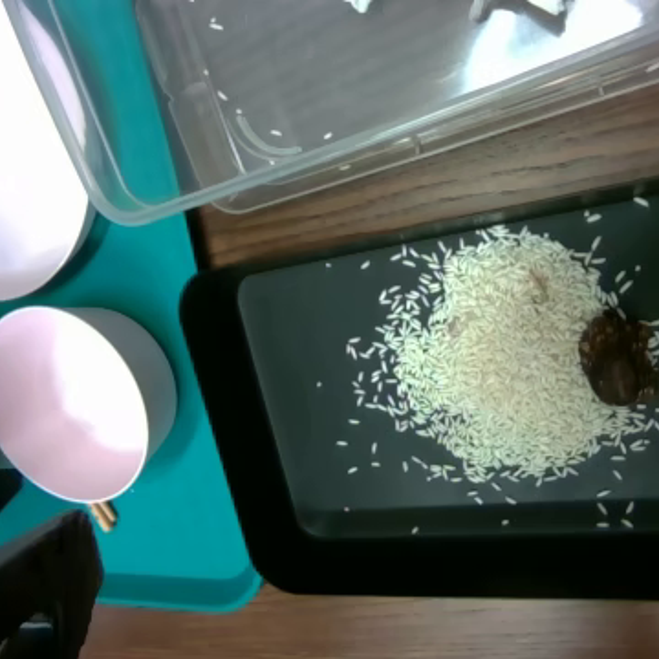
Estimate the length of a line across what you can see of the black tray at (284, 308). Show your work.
Real size ≈ 19.1 cm
Opposite edges: (471, 216), (546, 594)
Apparent size = √((546 − 471)² + (594 − 216)²) = 385 px
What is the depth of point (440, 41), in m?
0.268
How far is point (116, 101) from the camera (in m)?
0.326
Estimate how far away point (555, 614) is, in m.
0.332
